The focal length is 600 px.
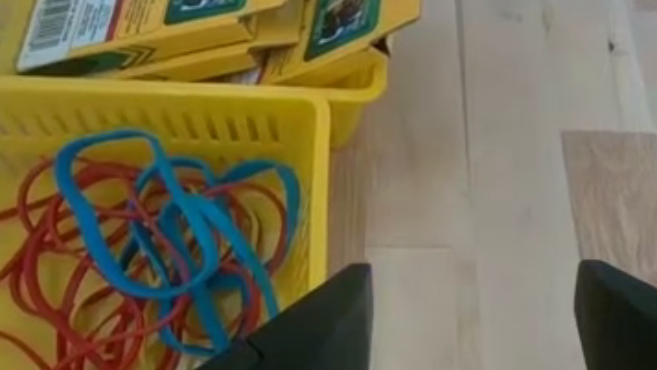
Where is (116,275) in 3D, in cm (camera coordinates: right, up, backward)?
(-6.8, -2.9, -20.8)

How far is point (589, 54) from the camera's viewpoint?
10.88 inches

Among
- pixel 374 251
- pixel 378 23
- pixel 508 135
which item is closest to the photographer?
pixel 378 23

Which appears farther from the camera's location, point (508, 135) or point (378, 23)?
point (508, 135)

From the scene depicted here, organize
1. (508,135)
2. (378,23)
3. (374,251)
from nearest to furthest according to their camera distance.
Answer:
(378,23)
(374,251)
(508,135)

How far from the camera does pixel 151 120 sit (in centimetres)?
21.6

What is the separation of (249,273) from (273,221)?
0.082ft

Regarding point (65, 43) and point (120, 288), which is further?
point (65, 43)

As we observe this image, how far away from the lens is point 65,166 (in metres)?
0.22

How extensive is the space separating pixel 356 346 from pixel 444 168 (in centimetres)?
17.4

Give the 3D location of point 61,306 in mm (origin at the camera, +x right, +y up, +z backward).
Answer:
(-92, -43, -227)

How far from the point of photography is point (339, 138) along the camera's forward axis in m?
0.24

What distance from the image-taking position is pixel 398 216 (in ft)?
0.80

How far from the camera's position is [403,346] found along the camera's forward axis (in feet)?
0.72

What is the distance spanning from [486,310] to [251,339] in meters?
0.17

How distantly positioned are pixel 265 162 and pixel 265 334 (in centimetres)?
15.1

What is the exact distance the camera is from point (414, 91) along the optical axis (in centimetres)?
27.0

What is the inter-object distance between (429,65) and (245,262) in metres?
0.13

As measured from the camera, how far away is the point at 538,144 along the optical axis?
25.6 centimetres

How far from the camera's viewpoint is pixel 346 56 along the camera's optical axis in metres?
0.20

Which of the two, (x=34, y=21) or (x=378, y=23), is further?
(x=34, y=21)

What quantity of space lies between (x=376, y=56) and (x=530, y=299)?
0.11m

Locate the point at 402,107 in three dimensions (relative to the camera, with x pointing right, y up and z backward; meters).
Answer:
(0.034, 0.035, -0.267)
